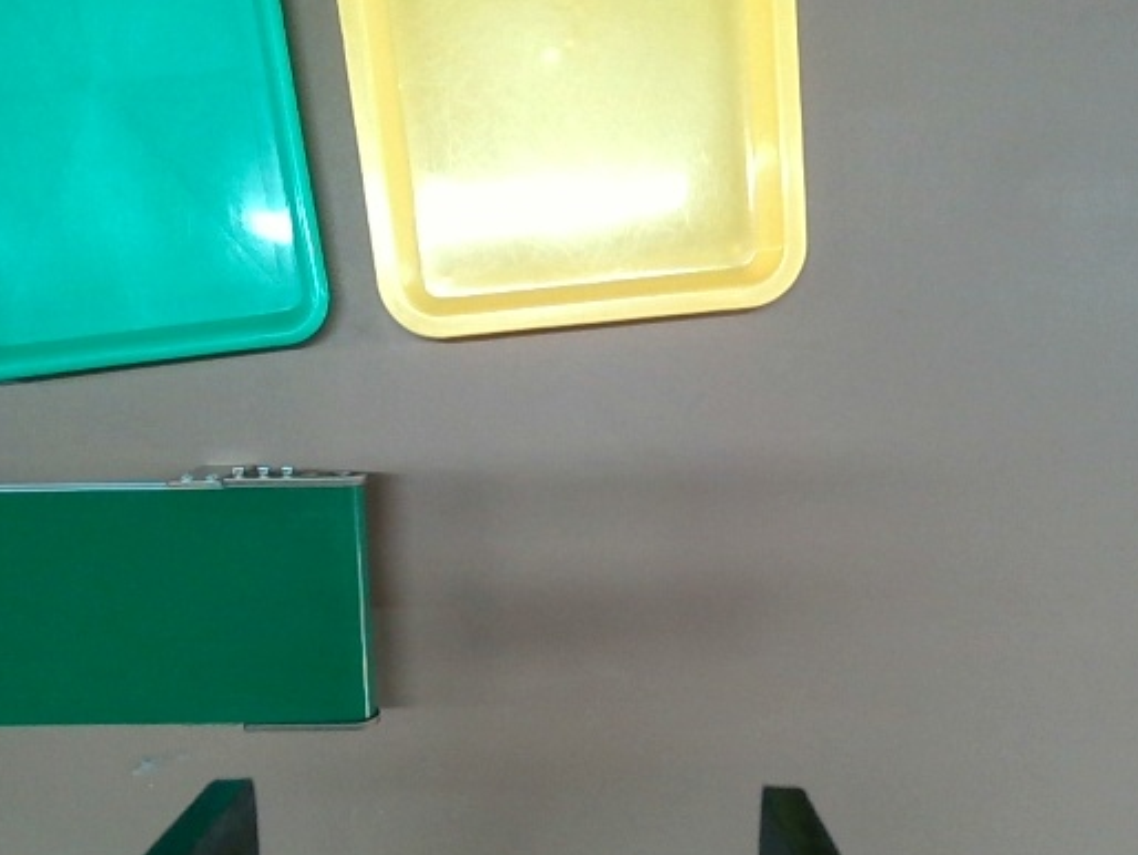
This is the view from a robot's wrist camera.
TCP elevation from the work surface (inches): 16.4
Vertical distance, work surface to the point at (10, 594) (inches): 2.7
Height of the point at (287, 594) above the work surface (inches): 2.5
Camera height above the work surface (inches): 22.2
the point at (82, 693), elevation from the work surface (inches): 2.8
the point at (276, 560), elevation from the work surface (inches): 2.6
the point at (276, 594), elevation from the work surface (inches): 2.6
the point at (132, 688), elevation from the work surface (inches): 2.8
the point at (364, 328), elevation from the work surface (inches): 0.0
